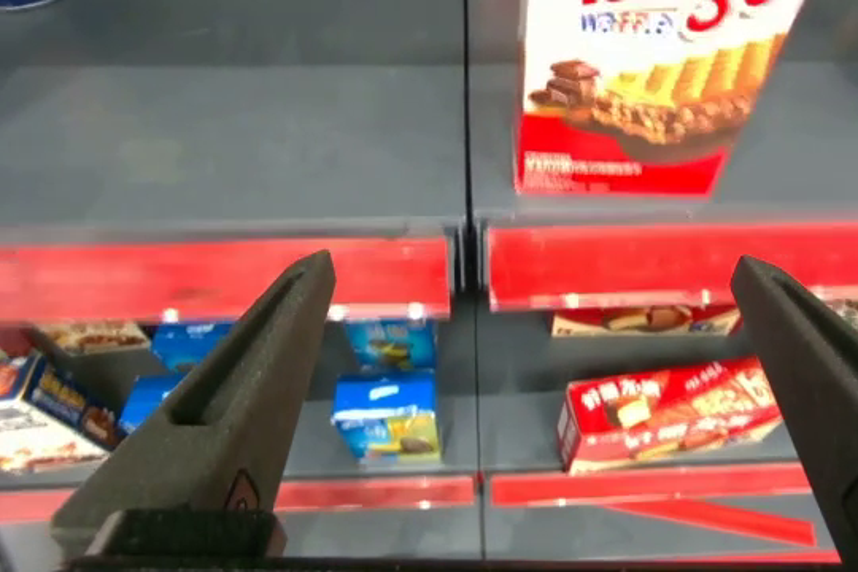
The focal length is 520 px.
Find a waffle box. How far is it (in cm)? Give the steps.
Location: (649, 69)
Edges: (521, 94), (755, 99)
Size in the image = sqrt((755 - 521)**2 + (99 - 94)**2) = 234 px
True size ~ 9.6 cm
Distance from the camera = focal length * true size / size in the image = 520 * 9.6 / 234 = 21.3 cm
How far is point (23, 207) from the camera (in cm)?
25.6
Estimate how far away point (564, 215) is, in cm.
24.9
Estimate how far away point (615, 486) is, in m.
0.567
